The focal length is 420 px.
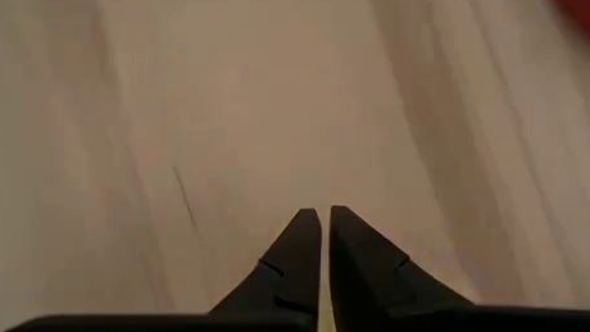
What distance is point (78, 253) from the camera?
0.474ft

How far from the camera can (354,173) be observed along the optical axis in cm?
17.0

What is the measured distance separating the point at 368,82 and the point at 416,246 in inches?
2.76

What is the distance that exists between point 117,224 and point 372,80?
11.6cm

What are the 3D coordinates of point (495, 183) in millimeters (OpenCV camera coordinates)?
(86, 8, 183)

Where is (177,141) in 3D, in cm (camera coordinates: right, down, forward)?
(-4.5, -0.9, 15.6)

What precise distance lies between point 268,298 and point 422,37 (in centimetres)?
15.5

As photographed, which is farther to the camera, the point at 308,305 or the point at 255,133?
the point at 255,133

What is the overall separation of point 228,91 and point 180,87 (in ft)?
0.06

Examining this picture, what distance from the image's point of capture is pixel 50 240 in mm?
143

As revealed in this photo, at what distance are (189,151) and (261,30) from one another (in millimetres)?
58

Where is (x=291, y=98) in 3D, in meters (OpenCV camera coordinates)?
(-0.002, -0.027, 0.167)

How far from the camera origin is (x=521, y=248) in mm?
183

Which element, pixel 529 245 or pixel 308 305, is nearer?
pixel 308 305

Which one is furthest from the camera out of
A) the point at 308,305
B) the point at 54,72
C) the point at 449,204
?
the point at 449,204

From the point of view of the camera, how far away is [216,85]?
161 mm

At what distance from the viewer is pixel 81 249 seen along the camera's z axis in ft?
0.47

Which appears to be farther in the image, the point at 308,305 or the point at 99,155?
the point at 99,155

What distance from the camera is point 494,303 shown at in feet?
0.58

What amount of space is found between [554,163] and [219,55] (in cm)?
15.4

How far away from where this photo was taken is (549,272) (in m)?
0.18

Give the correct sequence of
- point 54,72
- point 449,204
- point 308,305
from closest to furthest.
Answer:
point 308,305 < point 54,72 < point 449,204

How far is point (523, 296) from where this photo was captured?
180 mm
